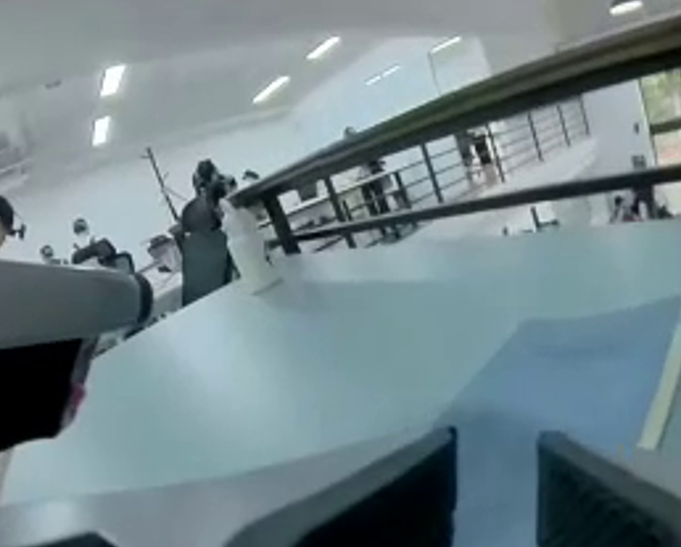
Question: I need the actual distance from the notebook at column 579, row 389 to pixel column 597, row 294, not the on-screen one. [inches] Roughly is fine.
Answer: 6 inches

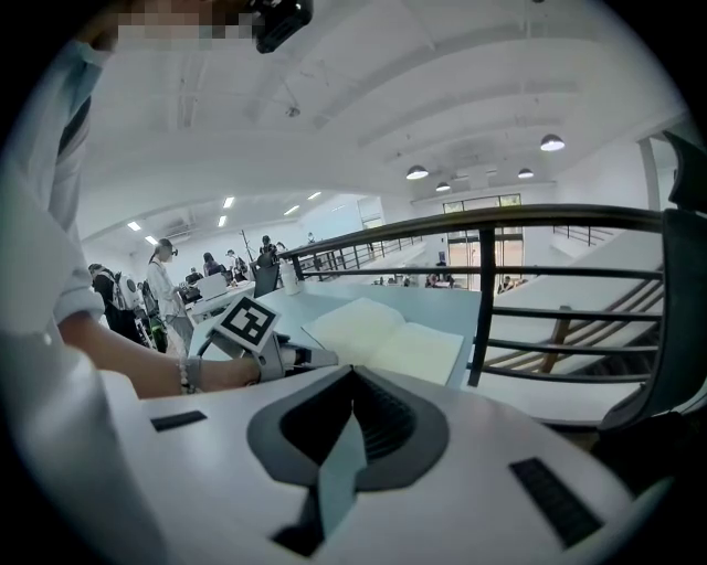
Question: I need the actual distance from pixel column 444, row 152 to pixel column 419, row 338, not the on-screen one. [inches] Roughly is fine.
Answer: 246 inches

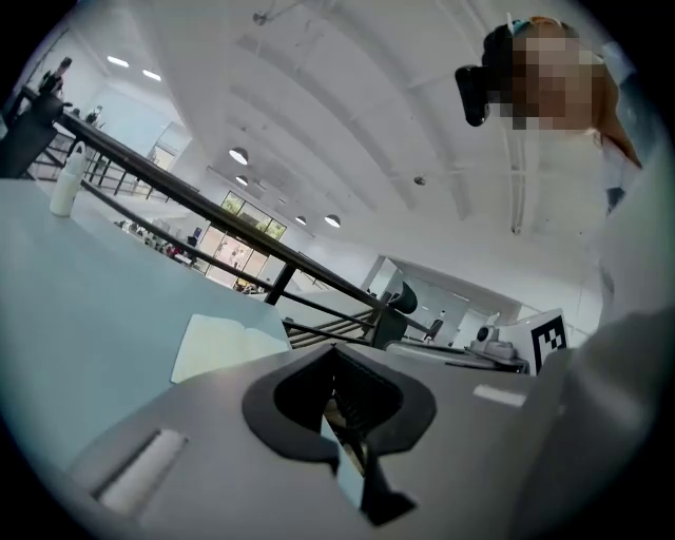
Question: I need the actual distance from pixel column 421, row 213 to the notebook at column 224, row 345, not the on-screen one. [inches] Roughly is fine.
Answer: 189 inches

